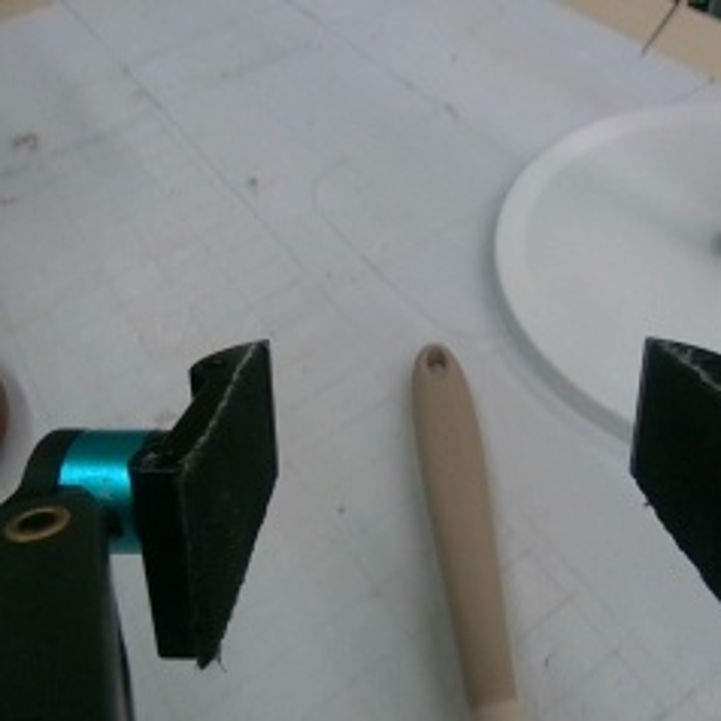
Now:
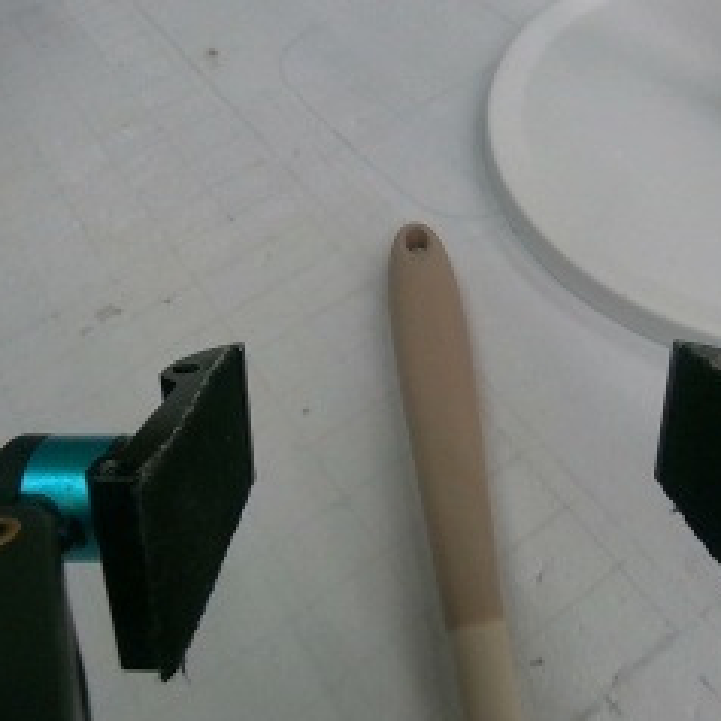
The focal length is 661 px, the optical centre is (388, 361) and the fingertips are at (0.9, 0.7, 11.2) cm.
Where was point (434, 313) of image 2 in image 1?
[453, 426]
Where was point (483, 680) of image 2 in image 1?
out of view
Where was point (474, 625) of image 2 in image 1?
[492, 704]
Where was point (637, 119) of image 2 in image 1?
[624, 252]
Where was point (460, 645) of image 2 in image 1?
out of view
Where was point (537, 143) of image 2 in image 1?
[539, 272]
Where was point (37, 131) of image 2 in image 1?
[100, 250]
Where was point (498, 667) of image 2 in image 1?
out of view
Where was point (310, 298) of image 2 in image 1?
[343, 407]
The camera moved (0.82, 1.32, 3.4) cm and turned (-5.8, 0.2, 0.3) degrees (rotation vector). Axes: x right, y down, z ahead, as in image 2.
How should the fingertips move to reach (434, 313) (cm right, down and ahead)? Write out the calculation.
In image 1: (453, 426)
Lens distortion: small
Without the rotation = (453, 426) rotated by (5.8, -0.2, -0.3) degrees = (451, 359)
Disparity in y = 359 - 313 = 46 px
Pixels from centre = 359 - 361 = -2 px
Depth = (focal length × move down - pixels from centre × move ahead) / disparity = (661 × 1.32 - (-2) × 3.4) / 46 = (872.52 - (-6.8)) / 46 = 879.32 / 46 = 19.1 cm
Right of the camera = (x - centre x) × depth / focal length = (434 - 388) × 19.1 / 661 = 1.3 cm
Down from the camera = (y - centre y) × depth / focal length = (313 - 361) × 19.1 / 661 = -1.4 cm
From the fingertips = (right, down, depth) - fingertips = (1.3, -1.4, 19.1) - (0.9, 0.7, 11.2) = (0.4, -2.1, 7.9) cm
Between the fingers? no
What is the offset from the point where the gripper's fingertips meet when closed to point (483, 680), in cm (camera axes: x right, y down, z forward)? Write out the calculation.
In image 1: out of view, so can't triangulate
Estimated depth ≈ 14.5 cm
Right of the camera = (x - centre x) × depth / focal length = (483 - 388) × 14.5 / 661 = 2.1 cm
Down from the camera = (y - centre y) × depth / focal length = (680 - 361) × 14.5 / 661 = 7.0 cm
From the fingertips = (right, down, depth) - fingertips = (2.1, 7.0, 14.5) - (0.9, 0.7, 11.2) = (1.2, 6.3, 3.3) cm
Between the fingers? no
